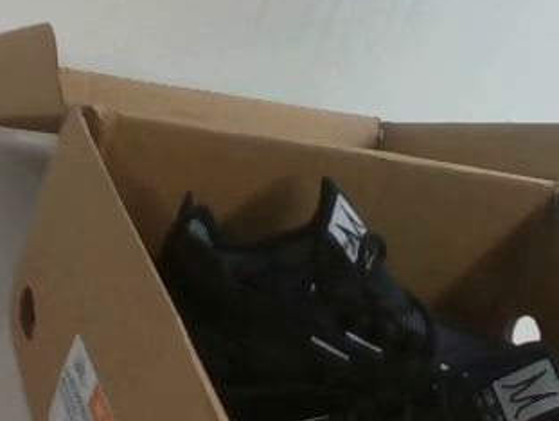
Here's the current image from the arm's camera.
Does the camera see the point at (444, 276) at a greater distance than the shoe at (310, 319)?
yes

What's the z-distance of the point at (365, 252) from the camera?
55.0 cm

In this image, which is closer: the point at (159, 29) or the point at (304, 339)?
the point at (304, 339)

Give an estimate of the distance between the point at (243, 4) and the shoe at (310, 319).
35.5 cm

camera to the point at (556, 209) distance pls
65.8 cm

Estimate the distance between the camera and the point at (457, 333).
59.8 cm

